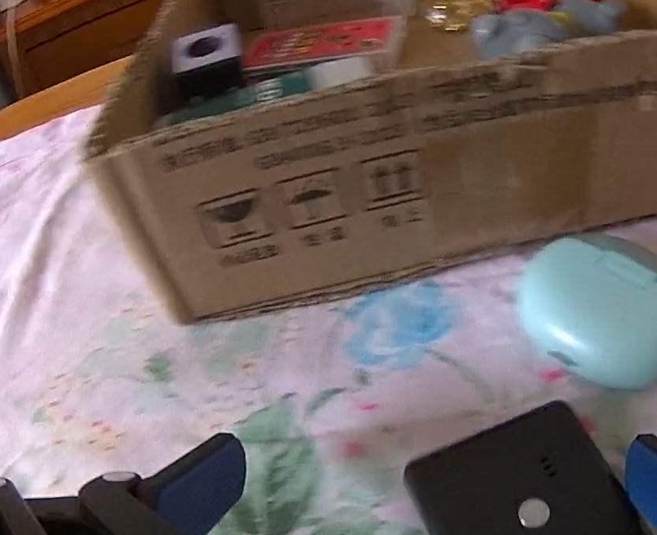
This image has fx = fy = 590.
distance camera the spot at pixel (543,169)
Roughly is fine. about 0.18 m
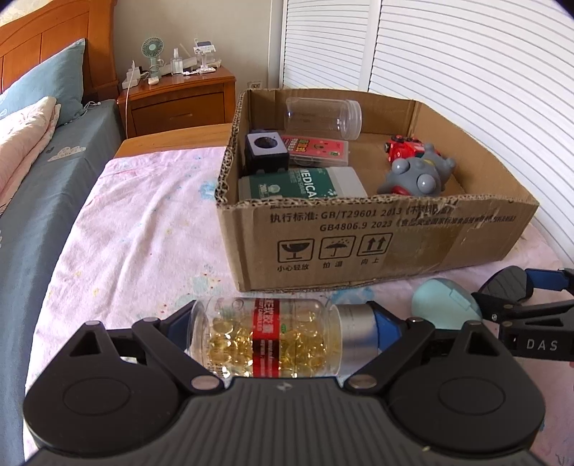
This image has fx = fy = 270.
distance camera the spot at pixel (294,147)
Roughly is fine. about 0.27 m
